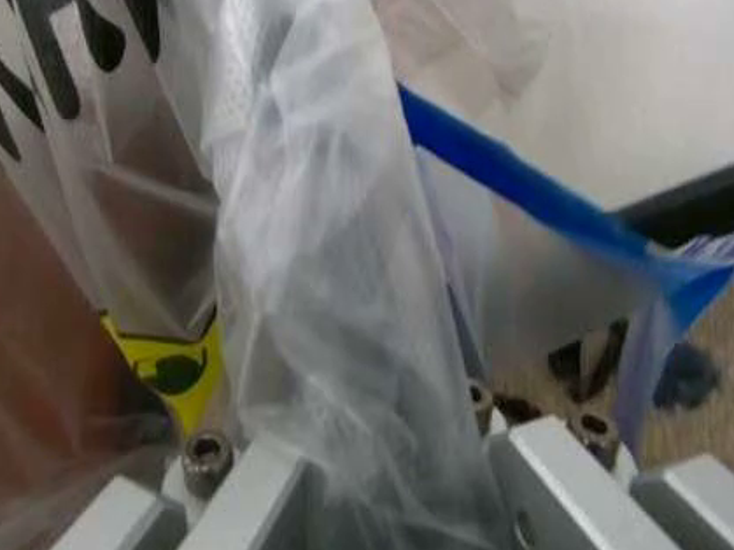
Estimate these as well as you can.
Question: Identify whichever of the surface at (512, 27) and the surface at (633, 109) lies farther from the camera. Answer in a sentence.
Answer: Of the surface at (512, 27) and the surface at (633, 109), the more remote from the camera is the surface at (633, 109).

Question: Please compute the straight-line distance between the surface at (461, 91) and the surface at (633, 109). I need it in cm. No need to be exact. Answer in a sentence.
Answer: The distance separating the surface at (461, 91) and the surface at (633, 109) is roughly 11 cm.

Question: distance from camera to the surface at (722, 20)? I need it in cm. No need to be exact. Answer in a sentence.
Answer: From the lens, the surface at (722, 20) is about 35 cm away.

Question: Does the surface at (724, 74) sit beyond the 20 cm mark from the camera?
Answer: yes

